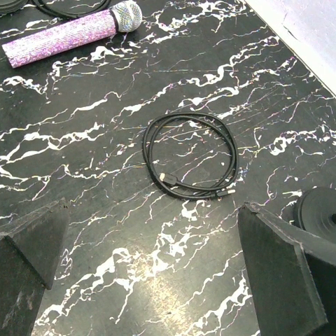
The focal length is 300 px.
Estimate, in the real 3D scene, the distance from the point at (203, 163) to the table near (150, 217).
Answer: approx 12.3 centimeters
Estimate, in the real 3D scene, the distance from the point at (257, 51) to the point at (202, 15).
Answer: approx 13.3 centimeters
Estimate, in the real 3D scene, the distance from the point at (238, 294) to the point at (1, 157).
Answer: approx 38.1 centimeters
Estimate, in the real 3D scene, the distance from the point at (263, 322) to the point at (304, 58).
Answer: approx 62.3 centimeters
